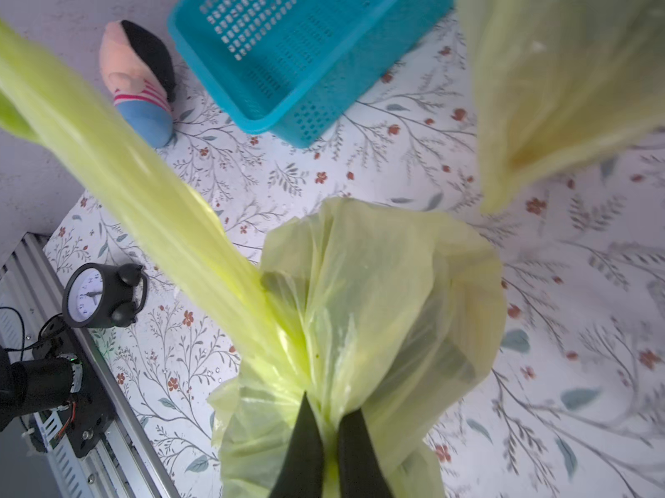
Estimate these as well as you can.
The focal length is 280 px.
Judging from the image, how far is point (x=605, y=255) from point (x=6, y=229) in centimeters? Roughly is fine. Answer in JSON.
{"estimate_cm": 89}

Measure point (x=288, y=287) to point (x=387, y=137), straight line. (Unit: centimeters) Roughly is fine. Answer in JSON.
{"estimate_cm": 30}

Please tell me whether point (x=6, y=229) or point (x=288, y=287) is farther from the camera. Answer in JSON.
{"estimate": "point (x=6, y=229)"}

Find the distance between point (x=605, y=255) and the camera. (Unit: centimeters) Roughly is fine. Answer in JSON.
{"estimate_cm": 25}

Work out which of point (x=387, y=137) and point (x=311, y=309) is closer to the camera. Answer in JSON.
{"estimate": "point (x=311, y=309)"}

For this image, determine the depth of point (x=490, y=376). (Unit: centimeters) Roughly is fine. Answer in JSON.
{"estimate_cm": 26}

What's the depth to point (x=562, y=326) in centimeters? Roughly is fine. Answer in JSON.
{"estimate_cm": 25}

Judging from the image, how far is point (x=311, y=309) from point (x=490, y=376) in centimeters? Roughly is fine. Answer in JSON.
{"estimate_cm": 24}

